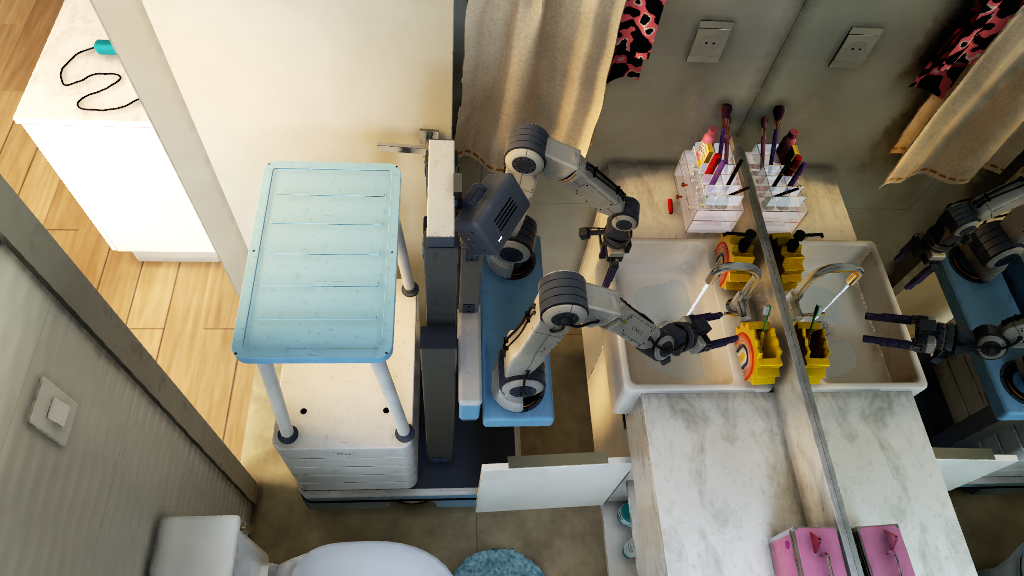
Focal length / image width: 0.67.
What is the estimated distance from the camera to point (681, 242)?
196.2cm

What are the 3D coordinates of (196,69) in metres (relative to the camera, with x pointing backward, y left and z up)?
(-1.597, 0.723, 0.501)

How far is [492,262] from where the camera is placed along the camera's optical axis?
181.4 cm

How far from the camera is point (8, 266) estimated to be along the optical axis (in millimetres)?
1014

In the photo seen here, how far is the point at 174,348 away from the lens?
8.406ft

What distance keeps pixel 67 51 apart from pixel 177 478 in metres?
1.473

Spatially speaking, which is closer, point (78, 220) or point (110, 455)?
point (110, 455)

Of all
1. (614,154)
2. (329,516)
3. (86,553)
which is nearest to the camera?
(86,553)

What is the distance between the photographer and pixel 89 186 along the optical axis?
2.344 metres

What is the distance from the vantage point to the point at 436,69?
158.2cm

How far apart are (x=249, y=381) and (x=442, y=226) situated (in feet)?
5.137

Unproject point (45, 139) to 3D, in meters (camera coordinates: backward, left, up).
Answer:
(-2.148, 1.438, 0.458)

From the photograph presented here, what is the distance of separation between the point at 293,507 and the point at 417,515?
1.345 feet

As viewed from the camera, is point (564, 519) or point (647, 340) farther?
point (564, 519)

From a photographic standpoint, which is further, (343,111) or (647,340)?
(343,111)

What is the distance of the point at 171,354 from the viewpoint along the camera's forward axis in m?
2.549

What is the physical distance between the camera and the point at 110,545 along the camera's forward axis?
1328 millimetres

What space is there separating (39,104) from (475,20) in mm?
1457

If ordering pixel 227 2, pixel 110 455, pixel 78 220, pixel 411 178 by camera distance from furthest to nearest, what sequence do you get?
pixel 78 220, pixel 411 178, pixel 227 2, pixel 110 455

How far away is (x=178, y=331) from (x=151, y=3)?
1461mm

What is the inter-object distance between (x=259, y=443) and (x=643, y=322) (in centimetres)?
158.0

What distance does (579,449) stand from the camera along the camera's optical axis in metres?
2.493

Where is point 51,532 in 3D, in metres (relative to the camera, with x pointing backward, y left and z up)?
(-1.129, 0.746, -0.396)
